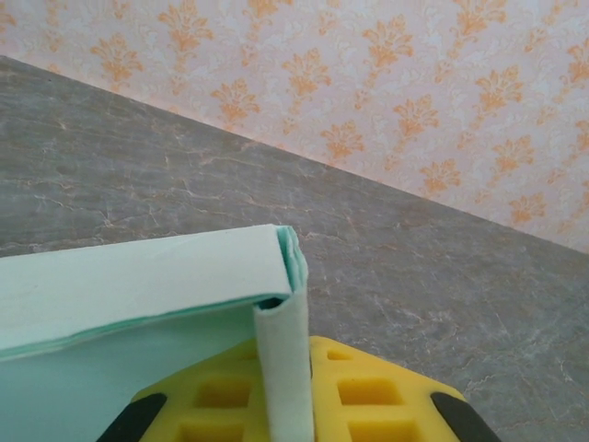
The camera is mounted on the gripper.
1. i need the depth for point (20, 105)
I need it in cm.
It's 34.8 centimeters away.
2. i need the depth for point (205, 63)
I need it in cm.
It's 41.4 centimeters away.
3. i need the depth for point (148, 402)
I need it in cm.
It's 6.0 centimeters away.
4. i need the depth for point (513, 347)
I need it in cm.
It's 32.8 centimeters away.
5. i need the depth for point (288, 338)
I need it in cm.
It's 5.5 centimeters away.
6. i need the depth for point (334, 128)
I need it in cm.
It's 45.3 centimeters away.
